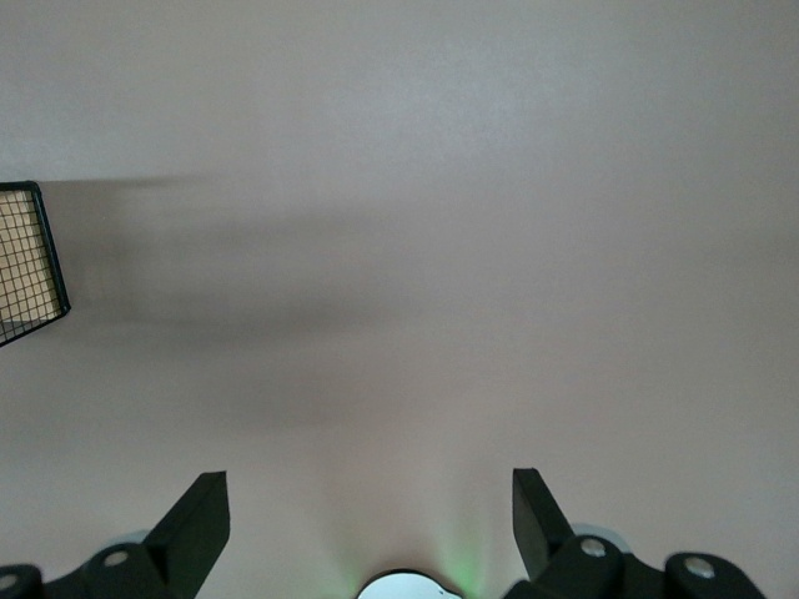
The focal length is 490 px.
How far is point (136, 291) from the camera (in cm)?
58.6
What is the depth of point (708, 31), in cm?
52.9
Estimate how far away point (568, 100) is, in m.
0.545
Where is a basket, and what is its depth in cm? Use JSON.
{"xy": [30, 262], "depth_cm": 54.8}
